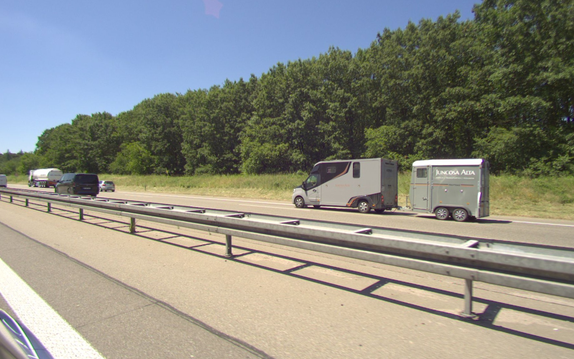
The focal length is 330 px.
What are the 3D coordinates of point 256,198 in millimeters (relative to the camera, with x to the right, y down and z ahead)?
(-3017, 1821, 32652)

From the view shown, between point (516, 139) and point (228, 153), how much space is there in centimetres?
4205

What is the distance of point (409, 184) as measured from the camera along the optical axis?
15.5 meters

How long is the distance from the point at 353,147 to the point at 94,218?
3522cm

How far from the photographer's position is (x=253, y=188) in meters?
35.9

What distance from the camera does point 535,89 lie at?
29441 millimetres

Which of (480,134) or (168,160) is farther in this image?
(168,160)

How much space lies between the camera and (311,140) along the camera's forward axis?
45.3m

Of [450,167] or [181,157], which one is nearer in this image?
[450,167]

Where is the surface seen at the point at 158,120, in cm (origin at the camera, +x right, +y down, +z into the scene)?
(-2877, -1285, 7318)

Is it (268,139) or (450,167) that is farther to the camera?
(268,139)

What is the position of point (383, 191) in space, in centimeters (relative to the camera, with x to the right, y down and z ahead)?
(476, 56, 1639)

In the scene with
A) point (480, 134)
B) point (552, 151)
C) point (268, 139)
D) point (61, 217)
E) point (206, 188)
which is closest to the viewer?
point (61, 217)

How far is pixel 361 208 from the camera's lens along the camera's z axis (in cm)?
1717

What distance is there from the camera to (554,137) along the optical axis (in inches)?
1113

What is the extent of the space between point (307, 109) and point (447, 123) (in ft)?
56.6

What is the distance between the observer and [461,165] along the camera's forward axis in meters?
14.4

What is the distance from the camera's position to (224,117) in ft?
200

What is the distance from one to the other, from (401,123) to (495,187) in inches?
1113

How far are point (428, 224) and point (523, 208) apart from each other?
3.65m

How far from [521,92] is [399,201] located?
27.7 meters

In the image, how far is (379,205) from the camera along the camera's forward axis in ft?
54.4

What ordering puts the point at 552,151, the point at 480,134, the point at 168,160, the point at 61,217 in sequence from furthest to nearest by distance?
the point at 168,160 > the point at 480,134 > the point at 552,151 > the point at 61,217
